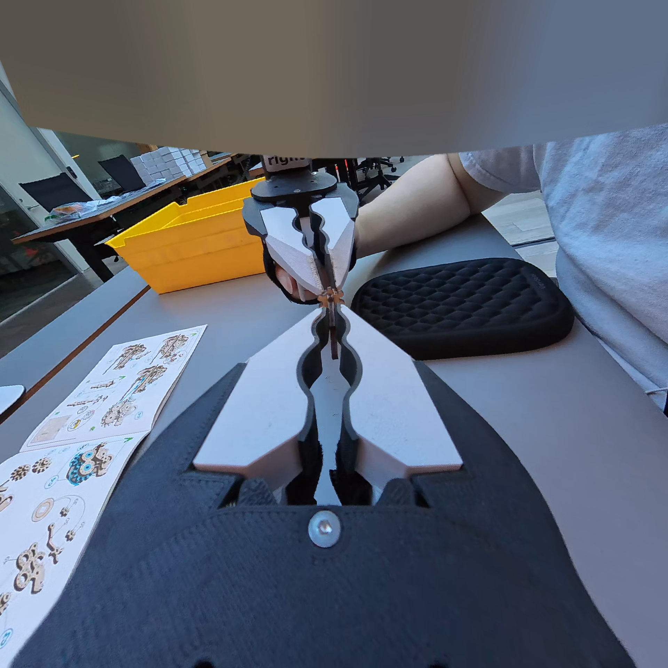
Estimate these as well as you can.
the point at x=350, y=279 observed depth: 36.5 cm
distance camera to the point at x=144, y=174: 272.1 cm
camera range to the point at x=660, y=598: 11.1 cm
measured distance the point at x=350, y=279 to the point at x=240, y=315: 15.1 cm
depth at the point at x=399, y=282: 29.9 cm
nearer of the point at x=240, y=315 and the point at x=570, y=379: the point at x=570, y=379
